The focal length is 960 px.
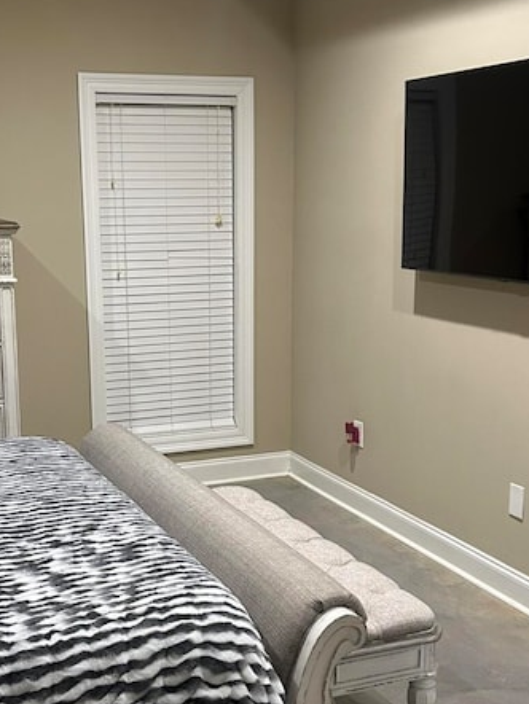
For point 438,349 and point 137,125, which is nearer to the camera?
point 438,349

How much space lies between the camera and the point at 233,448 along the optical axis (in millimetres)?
5219

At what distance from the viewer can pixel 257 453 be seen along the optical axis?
5.28 m

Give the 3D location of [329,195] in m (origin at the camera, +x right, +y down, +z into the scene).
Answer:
(0.31, -0.77, 4.81)

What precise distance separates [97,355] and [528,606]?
2.36 metres

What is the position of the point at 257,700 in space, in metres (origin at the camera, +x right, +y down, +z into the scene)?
(-0.01, 0.71, 1.93)

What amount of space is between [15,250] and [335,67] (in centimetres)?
176

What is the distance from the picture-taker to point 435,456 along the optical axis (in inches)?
161

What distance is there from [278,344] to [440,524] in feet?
5.05

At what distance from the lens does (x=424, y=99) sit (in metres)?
3.93

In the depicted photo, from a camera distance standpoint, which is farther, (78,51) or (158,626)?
(78,51)

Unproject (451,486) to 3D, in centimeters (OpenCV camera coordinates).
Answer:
(77, 56, 400)

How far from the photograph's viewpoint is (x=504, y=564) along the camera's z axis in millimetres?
3716

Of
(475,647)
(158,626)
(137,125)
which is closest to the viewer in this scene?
(158,626)

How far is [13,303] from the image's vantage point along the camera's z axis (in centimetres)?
407

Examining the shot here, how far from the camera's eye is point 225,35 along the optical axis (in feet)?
15.9

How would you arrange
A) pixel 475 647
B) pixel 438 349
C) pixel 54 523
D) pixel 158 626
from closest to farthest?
pixel 158 626 → pixel 54 523 → pixel 475 647 → pixel 438 349

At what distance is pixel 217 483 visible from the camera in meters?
5.23

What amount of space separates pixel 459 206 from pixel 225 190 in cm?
159

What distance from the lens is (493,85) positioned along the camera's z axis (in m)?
3.56

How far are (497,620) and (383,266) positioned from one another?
1643 millimetres

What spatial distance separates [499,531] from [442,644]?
0.59 m

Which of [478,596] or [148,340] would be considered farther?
[148,340]
